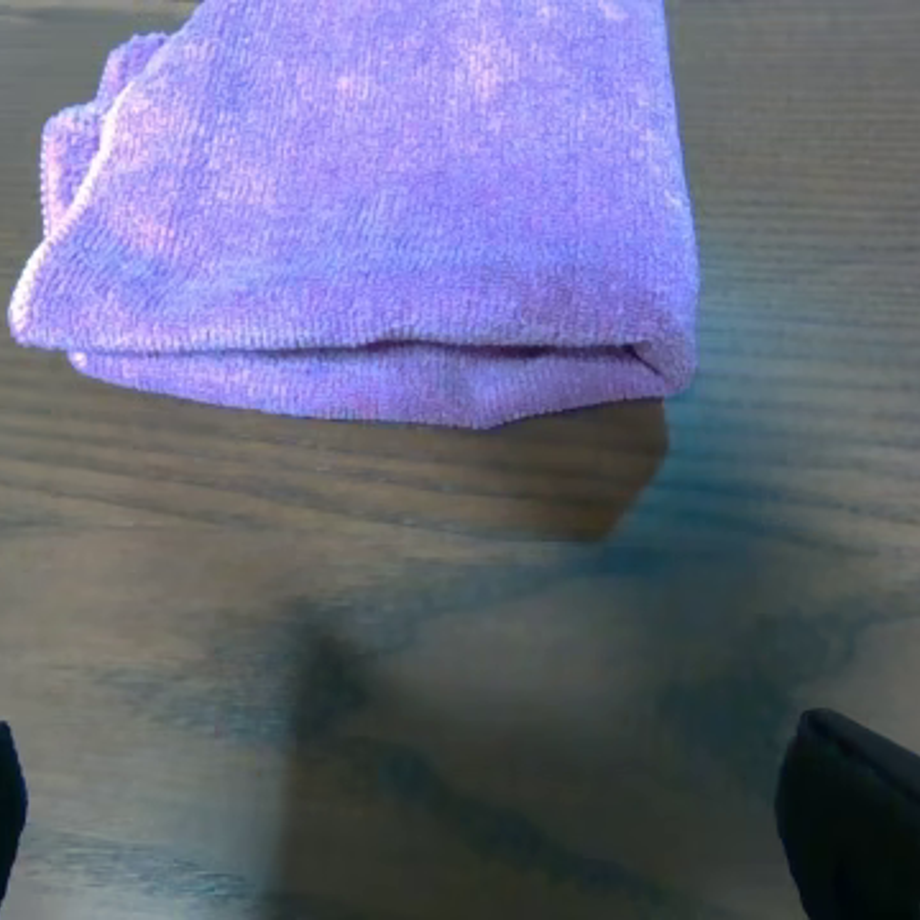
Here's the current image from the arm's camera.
I need to know whether the cloth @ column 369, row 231 is less than 29 cm from the hand's fingertips.
Answer:
Yes
